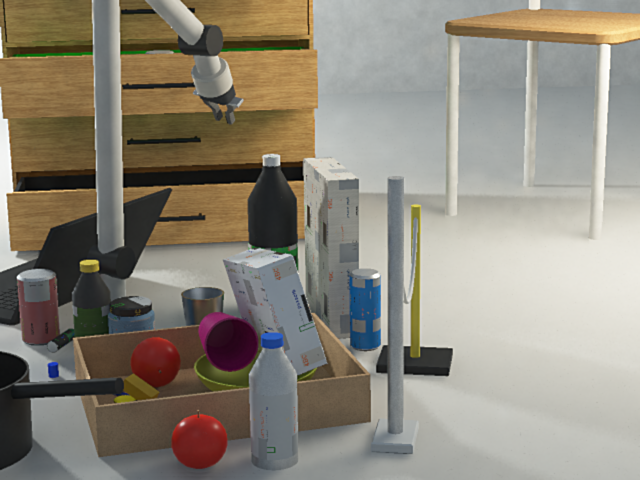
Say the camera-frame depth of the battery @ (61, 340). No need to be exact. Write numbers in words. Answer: Seven feet.
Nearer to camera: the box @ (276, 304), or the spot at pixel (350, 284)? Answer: The box @ (276, 304).
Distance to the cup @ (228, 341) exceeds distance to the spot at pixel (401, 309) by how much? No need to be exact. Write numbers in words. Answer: One foot.
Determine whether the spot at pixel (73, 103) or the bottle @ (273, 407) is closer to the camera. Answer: The bottle @ (273, 407).
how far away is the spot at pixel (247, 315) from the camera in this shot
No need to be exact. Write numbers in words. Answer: Seven feet.
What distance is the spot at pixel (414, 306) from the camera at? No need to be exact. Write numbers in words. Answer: Seven feet.
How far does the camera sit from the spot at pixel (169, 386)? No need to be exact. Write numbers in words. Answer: Seven feet.
